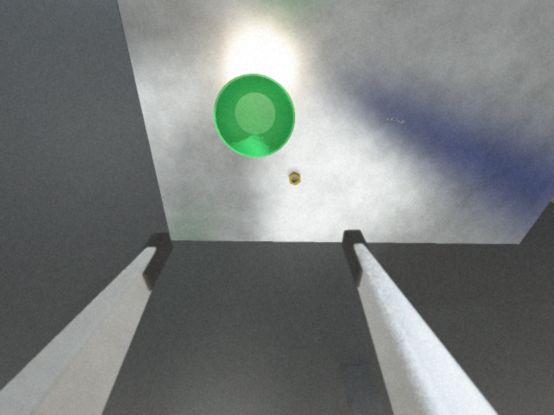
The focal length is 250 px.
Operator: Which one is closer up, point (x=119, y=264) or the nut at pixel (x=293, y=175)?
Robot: The nut at pixel (x=293, y=175).
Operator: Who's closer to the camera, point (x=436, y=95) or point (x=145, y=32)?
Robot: Point (x=145, y=32).
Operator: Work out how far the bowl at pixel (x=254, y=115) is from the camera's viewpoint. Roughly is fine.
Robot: 0.38 metres.
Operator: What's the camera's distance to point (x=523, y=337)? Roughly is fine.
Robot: 1.92 metres.
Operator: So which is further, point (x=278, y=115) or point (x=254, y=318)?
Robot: Point (x=254, y=318).
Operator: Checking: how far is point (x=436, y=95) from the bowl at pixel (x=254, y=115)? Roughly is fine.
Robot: 0.28 metres.
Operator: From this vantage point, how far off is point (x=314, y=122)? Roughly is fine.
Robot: 0.39 metres.
